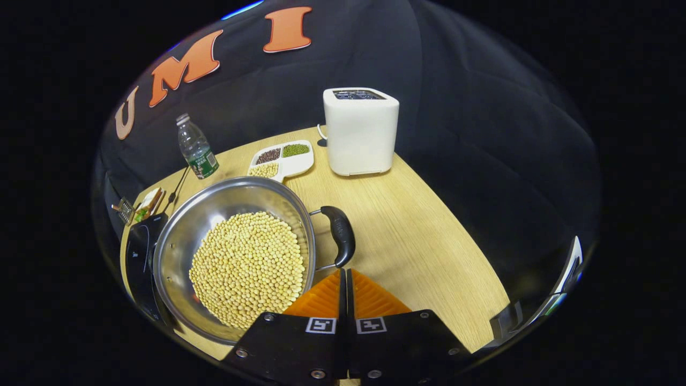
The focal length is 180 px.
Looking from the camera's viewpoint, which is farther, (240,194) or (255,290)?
(240,194)

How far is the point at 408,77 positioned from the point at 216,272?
0.854 meters

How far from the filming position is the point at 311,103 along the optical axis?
1.706 ft

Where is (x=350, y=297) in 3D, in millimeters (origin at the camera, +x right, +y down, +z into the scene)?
(5, 76, 96)

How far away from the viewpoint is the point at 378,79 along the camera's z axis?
49.9cm

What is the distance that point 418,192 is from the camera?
286 millimetres

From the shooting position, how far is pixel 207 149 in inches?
9.63

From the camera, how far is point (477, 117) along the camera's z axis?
1.265ft

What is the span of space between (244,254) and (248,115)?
0.529m

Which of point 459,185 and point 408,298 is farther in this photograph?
point 459,185

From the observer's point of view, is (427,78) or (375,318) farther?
(427,78)

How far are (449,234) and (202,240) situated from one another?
395mm

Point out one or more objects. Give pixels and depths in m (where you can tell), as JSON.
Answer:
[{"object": "pot", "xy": [236, 257], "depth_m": 0.192}, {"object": "induction cooktop", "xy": [140, 257]}]

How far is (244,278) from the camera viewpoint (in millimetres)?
171

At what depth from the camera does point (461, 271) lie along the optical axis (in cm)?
17.5

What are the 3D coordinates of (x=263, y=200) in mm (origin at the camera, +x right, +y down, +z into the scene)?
(-120, 5, 237)

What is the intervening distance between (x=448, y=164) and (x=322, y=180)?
1.771 feet

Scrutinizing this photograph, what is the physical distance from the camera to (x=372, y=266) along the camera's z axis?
19.6 centimetres
